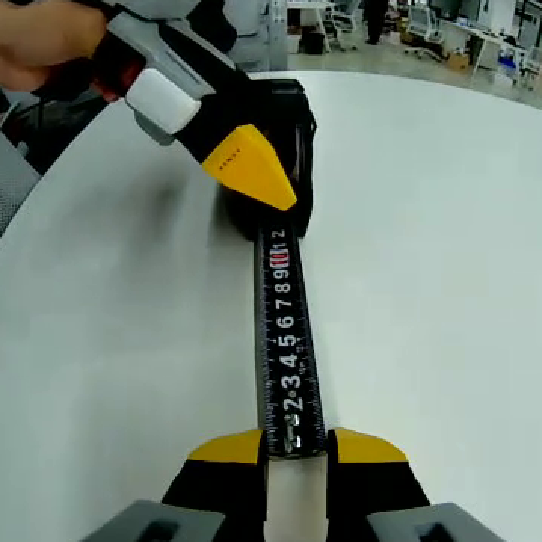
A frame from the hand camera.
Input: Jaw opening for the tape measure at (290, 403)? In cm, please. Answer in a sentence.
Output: Width-wise, the tape measure at (290, 403) comes in at 2.3 centimeters.
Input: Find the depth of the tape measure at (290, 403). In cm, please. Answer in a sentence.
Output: Measured from the camera, the tape measure at (290, 403) is 11.3 centimeters away.
